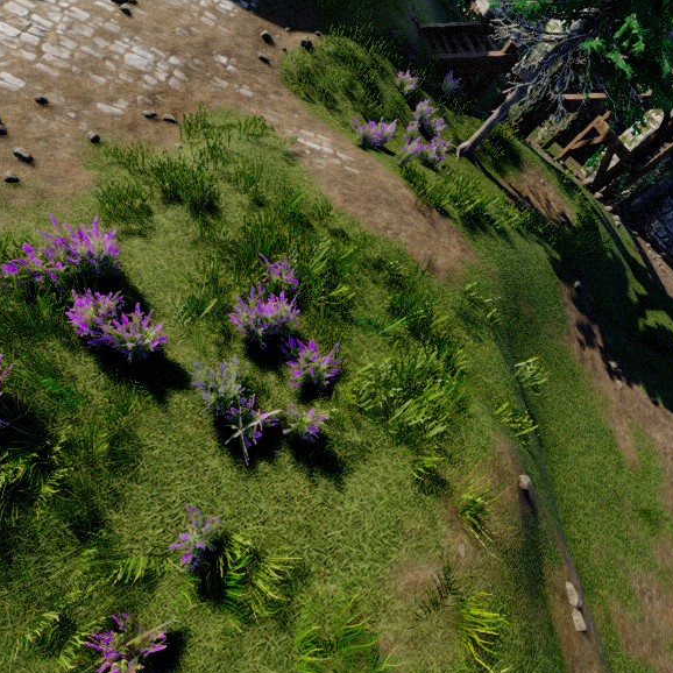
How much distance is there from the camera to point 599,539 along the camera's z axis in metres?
6.82

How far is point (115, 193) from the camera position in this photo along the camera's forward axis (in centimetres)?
523

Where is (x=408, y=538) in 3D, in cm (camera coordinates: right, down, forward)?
(71, 203, 376)

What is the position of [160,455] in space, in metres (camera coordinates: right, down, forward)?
(-1.82, 1.23, 3.82)

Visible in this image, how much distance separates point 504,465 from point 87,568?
4.40m

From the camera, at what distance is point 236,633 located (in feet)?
10.3

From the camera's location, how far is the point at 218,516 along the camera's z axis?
3660 millimetres

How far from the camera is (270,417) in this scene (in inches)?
166

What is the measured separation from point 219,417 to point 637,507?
8.83m

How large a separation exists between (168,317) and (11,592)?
2869 mm

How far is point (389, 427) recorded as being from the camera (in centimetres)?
423

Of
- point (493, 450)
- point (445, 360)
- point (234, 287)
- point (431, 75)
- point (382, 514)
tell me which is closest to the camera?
point (382, 514)

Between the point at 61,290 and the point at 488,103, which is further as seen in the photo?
the point at 488,103

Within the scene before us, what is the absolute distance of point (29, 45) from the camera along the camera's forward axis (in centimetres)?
641

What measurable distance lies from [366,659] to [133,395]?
3211 mm

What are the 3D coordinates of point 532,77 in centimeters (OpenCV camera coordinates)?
(528, -698, 1005)

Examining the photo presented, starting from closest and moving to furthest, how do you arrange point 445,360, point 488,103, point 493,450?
1. point 493,450
2. point 445,360
3. point 488,103

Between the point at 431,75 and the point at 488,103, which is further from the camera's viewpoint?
the point at 488,103

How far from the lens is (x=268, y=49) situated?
32.0 feet

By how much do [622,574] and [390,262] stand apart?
22.4 ft

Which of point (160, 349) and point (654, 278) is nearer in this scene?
point (160, 349)

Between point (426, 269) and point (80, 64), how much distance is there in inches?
288

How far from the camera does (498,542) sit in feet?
13.2
